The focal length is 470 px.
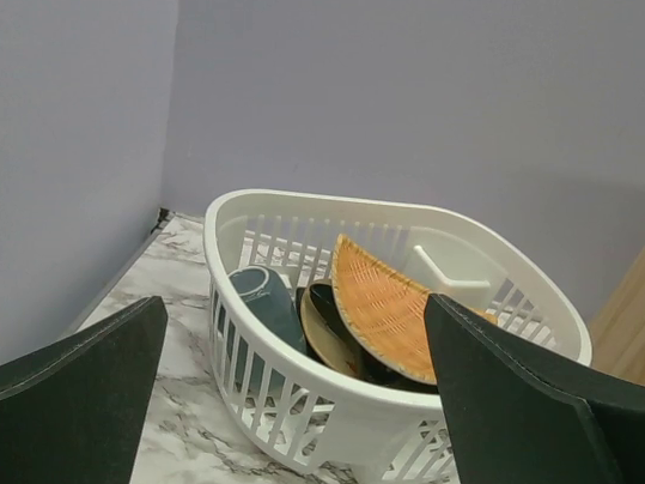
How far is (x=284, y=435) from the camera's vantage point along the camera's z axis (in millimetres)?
417

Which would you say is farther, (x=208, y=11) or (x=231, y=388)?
(x=208, y=11)

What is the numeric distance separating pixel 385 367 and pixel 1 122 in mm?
393

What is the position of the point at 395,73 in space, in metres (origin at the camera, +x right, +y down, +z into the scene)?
(0.104, -0.241, 0.674)

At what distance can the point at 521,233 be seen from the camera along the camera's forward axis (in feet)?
2.54

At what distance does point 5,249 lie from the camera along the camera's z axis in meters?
0.41

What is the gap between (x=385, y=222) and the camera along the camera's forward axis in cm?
64.0

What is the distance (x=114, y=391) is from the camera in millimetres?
110

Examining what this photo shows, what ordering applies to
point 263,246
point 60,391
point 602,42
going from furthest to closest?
point 602,42, point 263,246, point 60,391

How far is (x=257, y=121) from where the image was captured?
729 millimetres

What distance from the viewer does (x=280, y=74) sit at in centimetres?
69.1

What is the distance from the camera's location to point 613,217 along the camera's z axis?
745 mm

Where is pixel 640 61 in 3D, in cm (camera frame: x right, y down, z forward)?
(42.9, -24.3, 63.6)

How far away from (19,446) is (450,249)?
63.9cm

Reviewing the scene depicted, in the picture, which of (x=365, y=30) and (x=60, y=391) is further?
(x=365, y=30)

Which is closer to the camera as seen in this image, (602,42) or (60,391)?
(60,391)

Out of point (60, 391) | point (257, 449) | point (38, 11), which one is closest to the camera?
point (60, 391)

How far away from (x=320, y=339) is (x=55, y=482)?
1.454 feet

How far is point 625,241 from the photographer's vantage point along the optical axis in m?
0.76

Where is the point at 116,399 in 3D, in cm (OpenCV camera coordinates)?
(-5.0, 3.8, 11.2)

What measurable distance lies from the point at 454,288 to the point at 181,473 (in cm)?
38.9

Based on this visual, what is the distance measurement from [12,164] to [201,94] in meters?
0.37

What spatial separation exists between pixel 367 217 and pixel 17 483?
567mm
